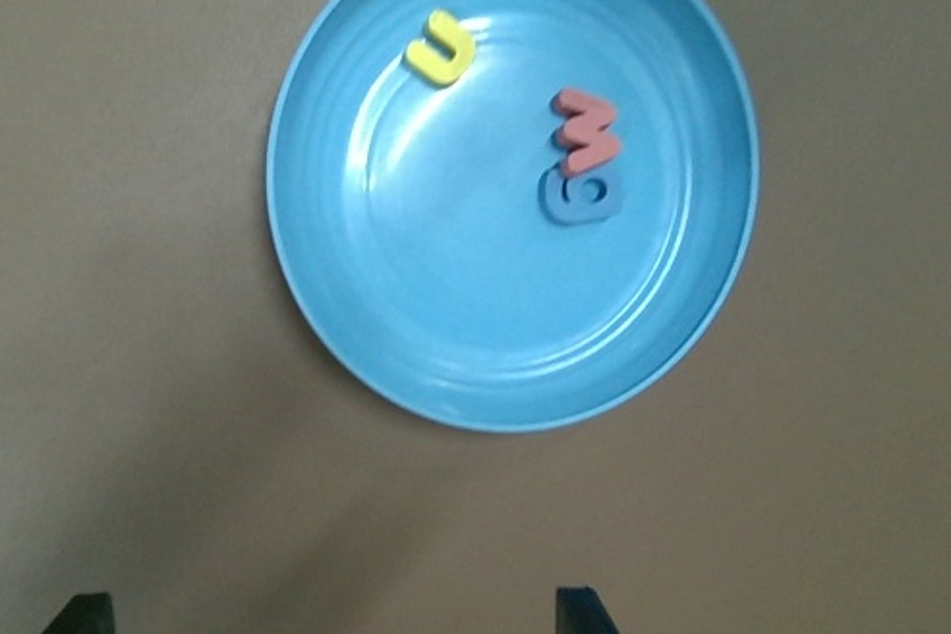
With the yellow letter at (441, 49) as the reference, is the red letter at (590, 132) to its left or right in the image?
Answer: Right
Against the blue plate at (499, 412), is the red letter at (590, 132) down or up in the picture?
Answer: Up
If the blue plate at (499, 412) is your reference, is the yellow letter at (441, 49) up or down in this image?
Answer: Up
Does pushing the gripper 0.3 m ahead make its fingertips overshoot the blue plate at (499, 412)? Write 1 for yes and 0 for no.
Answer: 1
